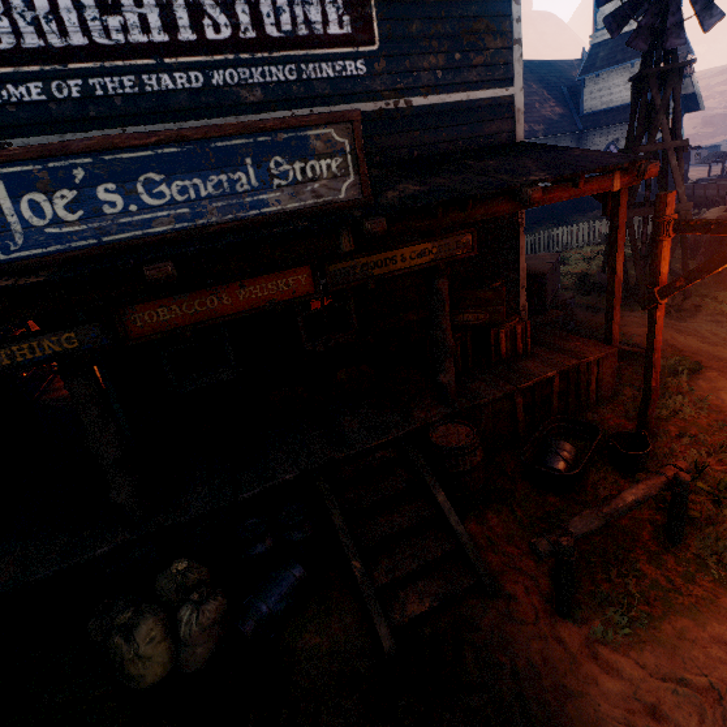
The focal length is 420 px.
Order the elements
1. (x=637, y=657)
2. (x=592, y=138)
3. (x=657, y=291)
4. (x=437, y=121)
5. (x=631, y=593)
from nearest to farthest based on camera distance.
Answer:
(x=637, y=657) → (x=631, y=593) → (x=657, y=291) → (x=437, y=121) → (x=592, y=138)

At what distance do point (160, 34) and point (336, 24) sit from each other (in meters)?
2.24

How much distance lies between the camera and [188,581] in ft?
14.4

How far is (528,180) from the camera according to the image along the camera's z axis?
15.3ft

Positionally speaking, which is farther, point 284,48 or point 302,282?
point 284,48

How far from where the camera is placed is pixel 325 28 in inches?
209

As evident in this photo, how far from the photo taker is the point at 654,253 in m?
5.02

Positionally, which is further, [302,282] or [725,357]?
[725,357]

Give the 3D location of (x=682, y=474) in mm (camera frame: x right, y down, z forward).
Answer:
(3107, 1072, 4170)

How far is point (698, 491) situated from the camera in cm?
510

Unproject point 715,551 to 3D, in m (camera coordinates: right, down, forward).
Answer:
(3.56, 1.89, 4.37)

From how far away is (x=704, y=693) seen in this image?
338cm

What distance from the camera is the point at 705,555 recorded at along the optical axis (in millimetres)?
4338

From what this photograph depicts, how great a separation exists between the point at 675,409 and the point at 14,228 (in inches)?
333

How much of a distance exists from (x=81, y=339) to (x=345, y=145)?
119 inches

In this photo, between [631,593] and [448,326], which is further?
[448,326]

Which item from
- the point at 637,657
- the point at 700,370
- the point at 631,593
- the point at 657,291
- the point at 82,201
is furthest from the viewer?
the point at 700,370

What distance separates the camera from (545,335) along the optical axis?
7.48 meters

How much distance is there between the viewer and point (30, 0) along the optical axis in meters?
4.15

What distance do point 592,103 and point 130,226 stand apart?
101 ft

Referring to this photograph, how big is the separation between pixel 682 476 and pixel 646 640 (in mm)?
1506

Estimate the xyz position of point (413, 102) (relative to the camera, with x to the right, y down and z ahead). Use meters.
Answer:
(0.75, -3.93, 6.07)

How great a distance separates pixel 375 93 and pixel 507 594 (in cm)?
654
